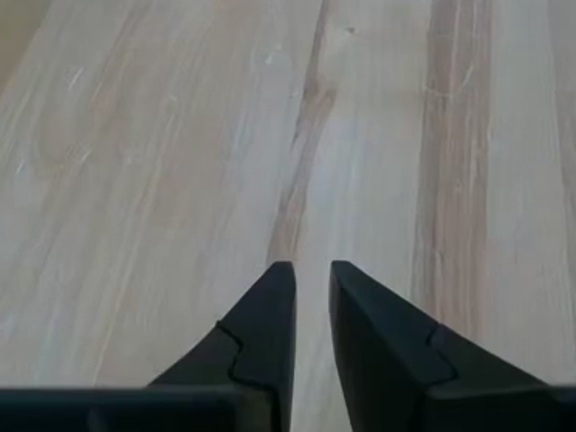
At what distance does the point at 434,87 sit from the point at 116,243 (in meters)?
0.134

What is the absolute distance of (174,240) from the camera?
0.583 feet

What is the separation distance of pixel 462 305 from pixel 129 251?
0.113 metres

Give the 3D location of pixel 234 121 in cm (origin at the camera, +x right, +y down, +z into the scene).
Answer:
(-2.2, -3.8, 19.9)

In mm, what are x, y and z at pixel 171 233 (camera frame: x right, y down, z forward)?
(-42, 6, 179)

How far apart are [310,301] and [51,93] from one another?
0.497 feet

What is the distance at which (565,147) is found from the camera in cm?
17.7

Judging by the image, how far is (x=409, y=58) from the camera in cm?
20.4

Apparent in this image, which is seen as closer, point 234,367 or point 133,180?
point 234,367

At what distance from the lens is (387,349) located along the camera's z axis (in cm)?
7.0

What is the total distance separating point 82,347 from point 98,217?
4.9 centimetres

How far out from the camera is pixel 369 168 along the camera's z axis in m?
0.182

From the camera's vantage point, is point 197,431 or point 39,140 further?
point 39,140

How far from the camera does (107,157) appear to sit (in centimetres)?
19.8

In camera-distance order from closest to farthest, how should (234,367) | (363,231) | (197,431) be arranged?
(197,431)
(234,367)
(363,231)

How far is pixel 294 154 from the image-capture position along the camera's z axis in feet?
0.619

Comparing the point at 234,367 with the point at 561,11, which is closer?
the point at 234,367

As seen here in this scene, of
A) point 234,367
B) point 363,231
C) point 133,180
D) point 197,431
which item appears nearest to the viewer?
point 197,431

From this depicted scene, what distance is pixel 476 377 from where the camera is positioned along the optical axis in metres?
0.062

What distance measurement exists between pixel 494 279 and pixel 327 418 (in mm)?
67

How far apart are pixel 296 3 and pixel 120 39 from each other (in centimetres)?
8.4

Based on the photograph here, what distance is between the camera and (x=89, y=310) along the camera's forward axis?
0.169m

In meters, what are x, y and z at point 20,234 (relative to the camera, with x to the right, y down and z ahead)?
(-0.102, 0.007, 0.187)
